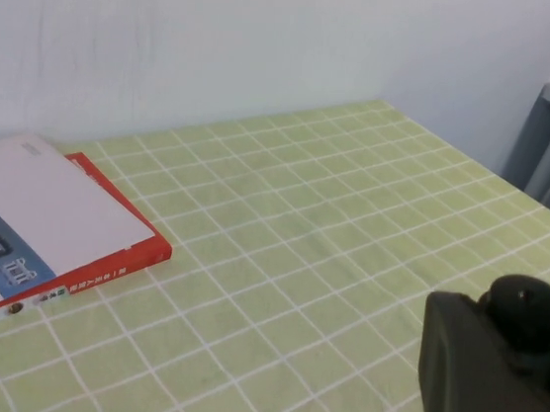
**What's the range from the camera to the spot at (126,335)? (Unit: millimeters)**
466 mm.

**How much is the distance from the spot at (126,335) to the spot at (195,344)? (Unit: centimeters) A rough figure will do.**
5 cm.

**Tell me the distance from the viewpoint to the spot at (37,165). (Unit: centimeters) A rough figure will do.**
59 cm.

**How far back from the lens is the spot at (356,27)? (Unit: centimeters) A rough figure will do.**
84 cm.

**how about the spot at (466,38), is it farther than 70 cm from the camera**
Yes.

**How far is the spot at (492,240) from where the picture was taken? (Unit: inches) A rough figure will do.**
27 in.

